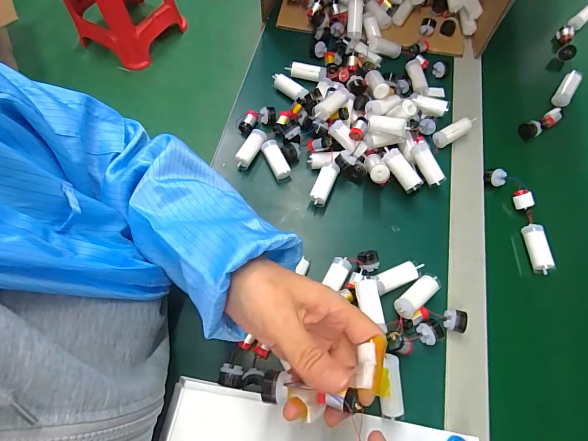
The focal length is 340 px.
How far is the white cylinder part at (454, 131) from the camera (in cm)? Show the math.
Opposite edges: (433, 143), (476, 119)
True size ≈ 6.4 cm
Size in pixels = √((476 - 433)² + (143 - 119)²) = 49 px
Depth = focal length × true size / size in pixels = 340 × 6.4 / 49 = 44.4 cm
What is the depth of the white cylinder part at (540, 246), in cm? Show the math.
Opposite edges: (529, 223), (546, 275)
True size ≈ 6.1 cm
Size in pixels = √((546 - 529)² + (275 - 223)²) = 55 px
Depth = focal length × true size / size in pixels = 340 × 6.1 / 55 = 37.7 cm
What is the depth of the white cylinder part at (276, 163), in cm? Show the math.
Opposite edges: (266, 140), (286, 180)
True size ≈ 5.5 cm
Size in pixels = √((286 - 266)² + (180 - 140)²) = 45 px
Depth = focal length × true size / size in pixels = 340 × 5.5 / 45 = 41.6 cm
